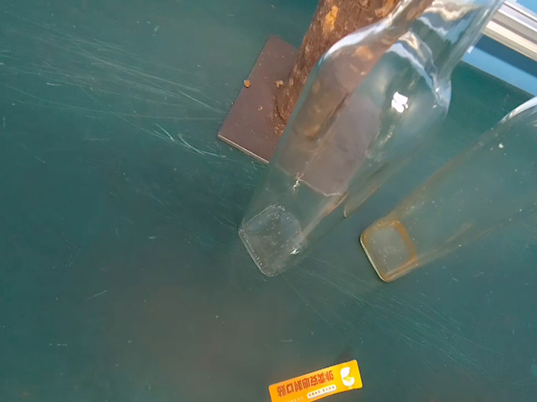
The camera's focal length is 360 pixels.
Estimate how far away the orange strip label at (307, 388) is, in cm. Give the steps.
Actual size ≈ 7.6 cm
Opposite edges: (271, 400), (359, 372)
Size in pixels = √((359 − 271)² + (400 − 372)²) = 92 px
Depth = focal length × actual size ÷ size in pixels = 360 × 7.6 ÷ 92 = 29.7 cm
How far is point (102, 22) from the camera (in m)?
0.326
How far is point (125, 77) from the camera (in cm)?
31.7
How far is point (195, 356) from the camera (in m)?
0.270
